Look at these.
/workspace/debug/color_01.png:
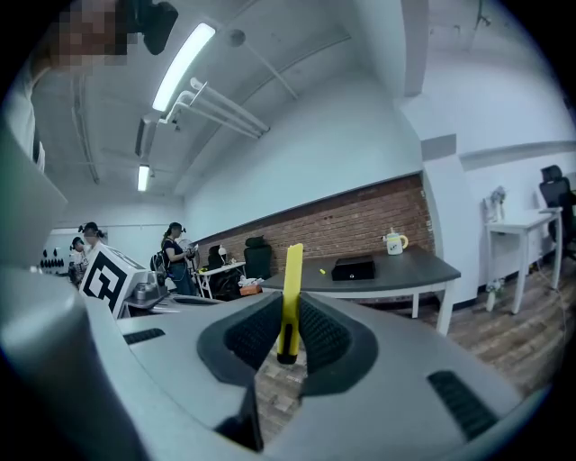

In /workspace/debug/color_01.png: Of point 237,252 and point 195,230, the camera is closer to point 237,252.
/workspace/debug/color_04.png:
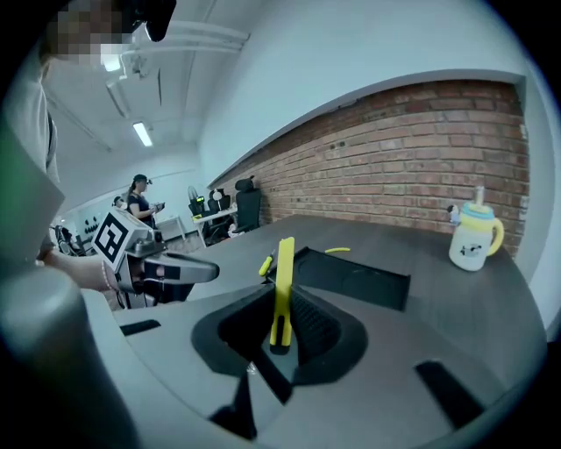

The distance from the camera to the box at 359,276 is 0.21 metres.
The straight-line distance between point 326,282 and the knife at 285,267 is 0.15 metres.
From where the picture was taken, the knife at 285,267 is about 0.12 metres away.
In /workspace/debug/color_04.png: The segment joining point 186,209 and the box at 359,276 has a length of 4.80 metres.
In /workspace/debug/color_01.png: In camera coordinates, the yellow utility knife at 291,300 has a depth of 0.11 metres.
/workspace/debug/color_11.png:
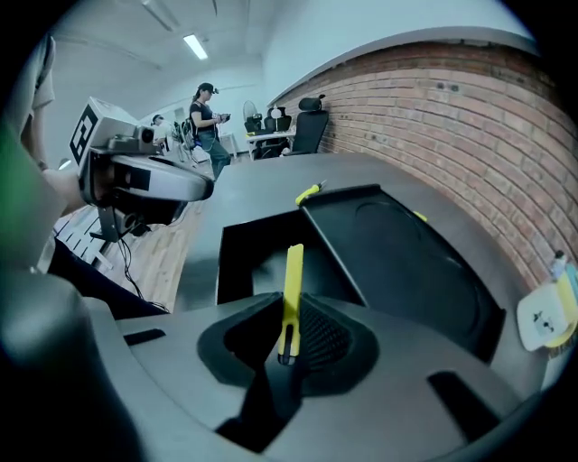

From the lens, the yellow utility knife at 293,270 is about 0.12 metres away.
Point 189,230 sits 1.41 metres from the camera.
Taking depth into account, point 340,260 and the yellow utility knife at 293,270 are 0.04 metres apart.
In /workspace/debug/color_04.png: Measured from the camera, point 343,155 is 0.71 metres away.
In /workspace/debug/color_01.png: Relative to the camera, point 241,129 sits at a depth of 1.80 metres.
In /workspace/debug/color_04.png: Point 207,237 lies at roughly 1.83 metres from the camera.
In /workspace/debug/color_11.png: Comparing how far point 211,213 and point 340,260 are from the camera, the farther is point 211,213.
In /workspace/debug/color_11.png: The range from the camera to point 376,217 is 0.15 metres.
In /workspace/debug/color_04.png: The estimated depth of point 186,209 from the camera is 3.75 metres.
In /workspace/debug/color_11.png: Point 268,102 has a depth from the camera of 2.85 metres.
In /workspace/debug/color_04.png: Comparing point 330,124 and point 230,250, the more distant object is point 330,124.
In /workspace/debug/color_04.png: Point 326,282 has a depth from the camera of 0.22 metres.
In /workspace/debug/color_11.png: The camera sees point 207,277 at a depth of 0.17 metres.
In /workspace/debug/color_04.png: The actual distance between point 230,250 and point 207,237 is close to 1.52 metres.
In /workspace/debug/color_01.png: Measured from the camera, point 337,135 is 1.32 metres away.
